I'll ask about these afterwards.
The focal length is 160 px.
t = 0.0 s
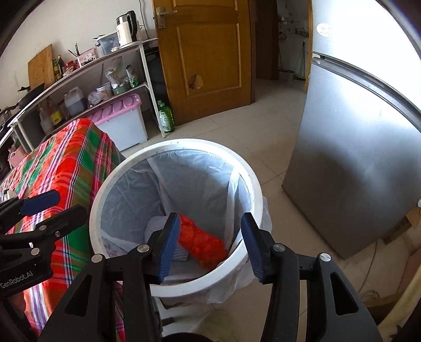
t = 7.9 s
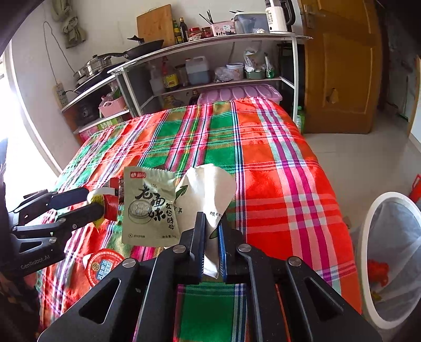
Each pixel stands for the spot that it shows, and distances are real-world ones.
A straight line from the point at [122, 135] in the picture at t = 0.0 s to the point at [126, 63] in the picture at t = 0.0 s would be 61.6 cm long.
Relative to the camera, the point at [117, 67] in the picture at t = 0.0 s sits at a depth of 80.7 cm.
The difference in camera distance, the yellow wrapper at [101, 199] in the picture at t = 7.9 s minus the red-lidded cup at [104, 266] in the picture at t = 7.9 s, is 3.1 cm.
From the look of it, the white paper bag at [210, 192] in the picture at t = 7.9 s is 12.2 cm from the camera.
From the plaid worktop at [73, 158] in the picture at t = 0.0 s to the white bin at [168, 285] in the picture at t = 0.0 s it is 29.4 cm.
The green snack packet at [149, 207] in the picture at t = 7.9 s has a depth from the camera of 13.0 cm.
